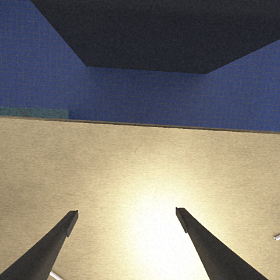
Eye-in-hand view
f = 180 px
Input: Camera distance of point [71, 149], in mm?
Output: 229mm
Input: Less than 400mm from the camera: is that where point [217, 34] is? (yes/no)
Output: no
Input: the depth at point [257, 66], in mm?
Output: 1178mm
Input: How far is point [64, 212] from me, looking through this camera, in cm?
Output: 24.2cm
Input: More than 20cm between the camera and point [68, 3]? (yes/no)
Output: yes
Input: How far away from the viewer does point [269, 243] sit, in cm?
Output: 27.5cm
